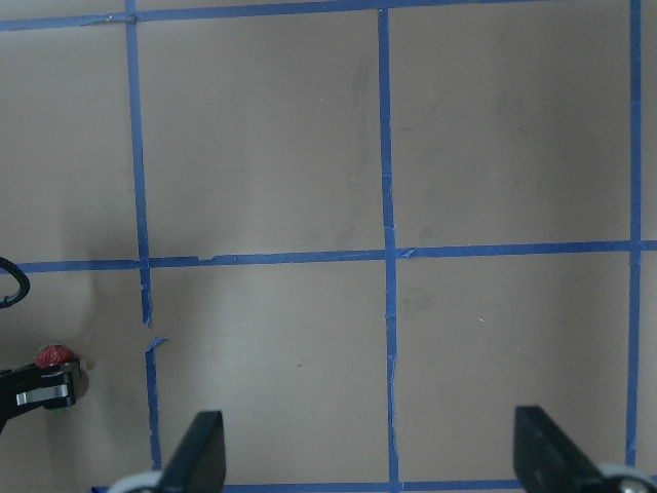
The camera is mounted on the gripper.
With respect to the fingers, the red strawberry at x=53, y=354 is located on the left.
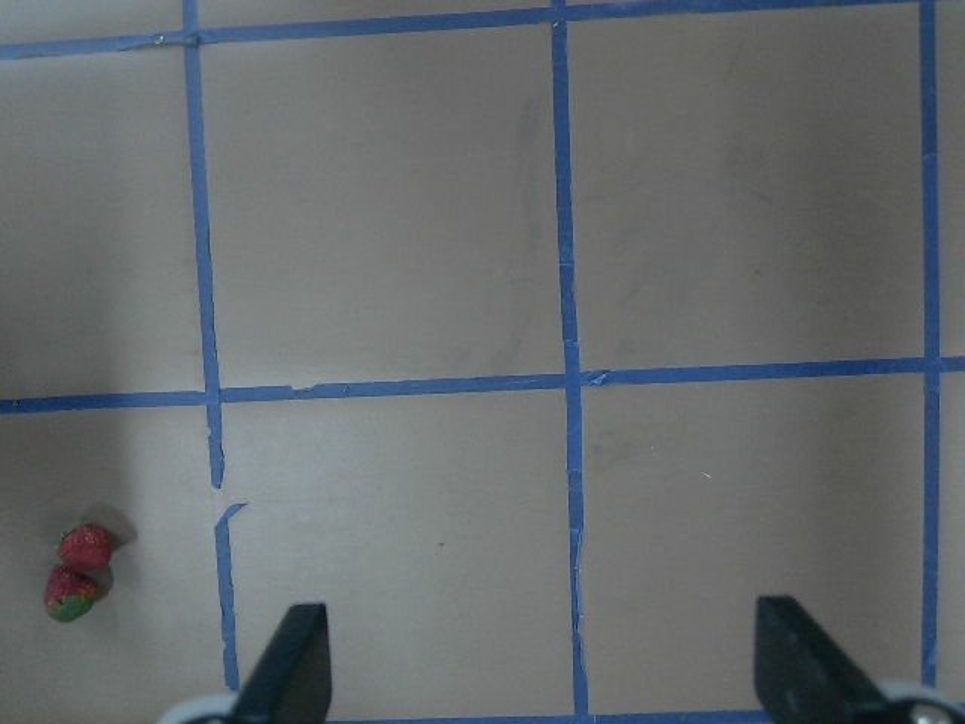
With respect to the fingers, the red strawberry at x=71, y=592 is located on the left.
